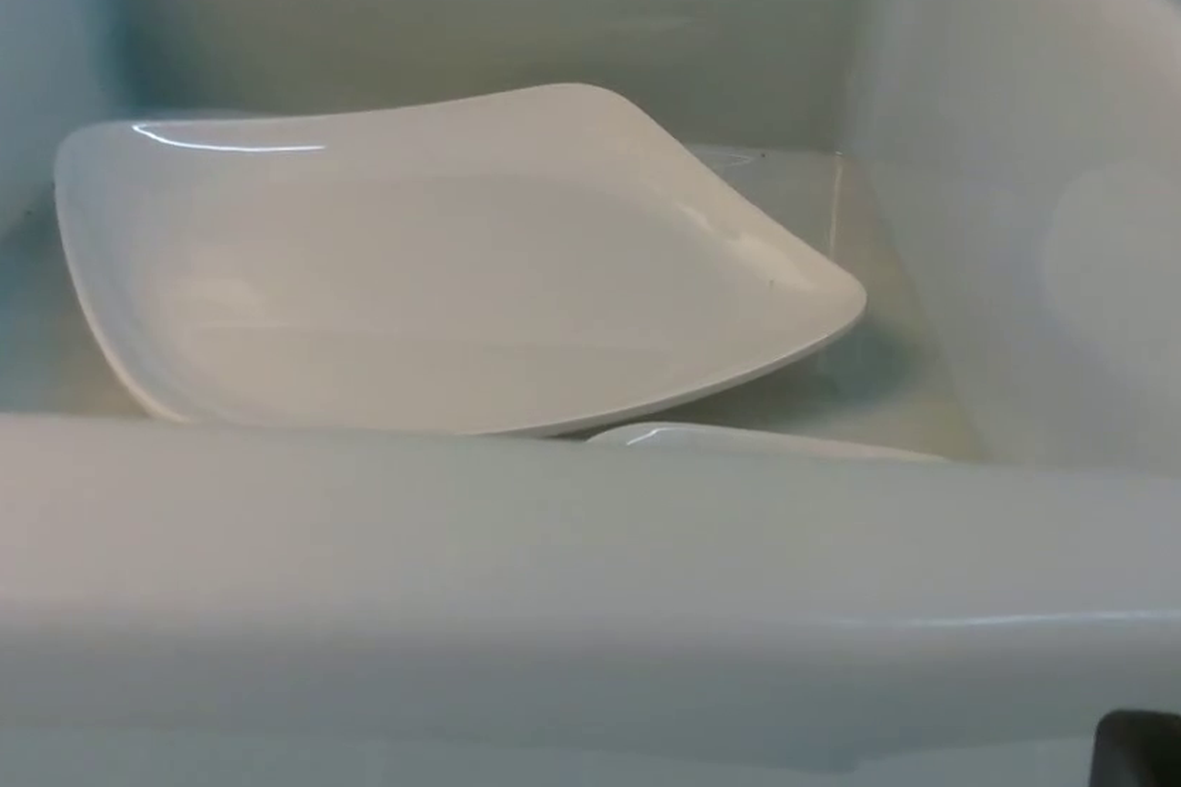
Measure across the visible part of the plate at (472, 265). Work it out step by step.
Actual size: about 25.1 cm
Opposite edges: (81, 299), (796, 238)
Size in the image = sqrt((796 - 81)^2 + (299 - 238)^2) = 718 px
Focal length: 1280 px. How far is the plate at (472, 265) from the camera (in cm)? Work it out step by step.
Depth = focal length * actual size / size in the image = 1280 * 25.1 / 718 = 44.7 cm
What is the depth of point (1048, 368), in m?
0.360
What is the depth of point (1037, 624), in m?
0.128
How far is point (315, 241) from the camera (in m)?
0.469
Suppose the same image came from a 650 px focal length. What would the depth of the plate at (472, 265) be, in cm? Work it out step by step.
Depth = focal length * actual size / size in the image = 650 * 25.1 / 718 = 22.7 cm
